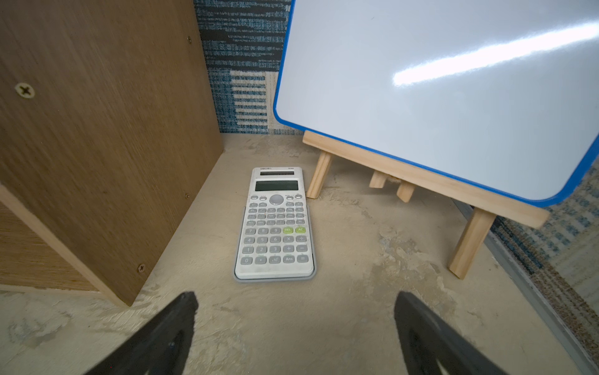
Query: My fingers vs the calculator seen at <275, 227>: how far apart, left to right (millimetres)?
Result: 25 millimetres left
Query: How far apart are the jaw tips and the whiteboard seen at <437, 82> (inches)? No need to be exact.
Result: ~8 inches
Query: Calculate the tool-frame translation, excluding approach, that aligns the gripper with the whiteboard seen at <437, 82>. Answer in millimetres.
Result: 128 millimetres right, 82 millimetres up
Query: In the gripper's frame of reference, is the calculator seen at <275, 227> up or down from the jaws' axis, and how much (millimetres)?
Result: 60 millimetres down
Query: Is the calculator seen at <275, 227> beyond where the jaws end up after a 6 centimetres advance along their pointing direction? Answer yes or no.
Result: Yes
